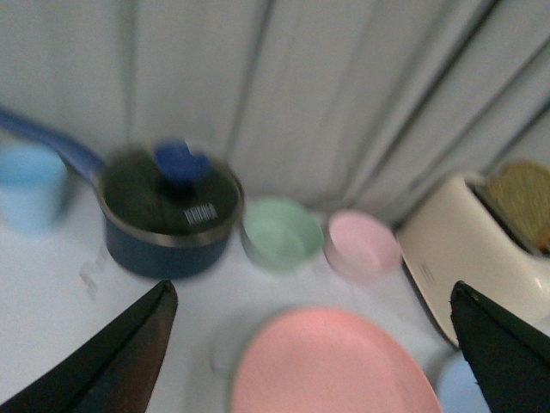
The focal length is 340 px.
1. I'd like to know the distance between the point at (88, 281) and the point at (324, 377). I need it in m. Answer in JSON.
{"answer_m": 0.286}
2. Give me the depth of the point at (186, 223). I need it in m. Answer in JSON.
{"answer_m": 0.367}
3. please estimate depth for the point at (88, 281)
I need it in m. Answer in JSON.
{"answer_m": 0.382}
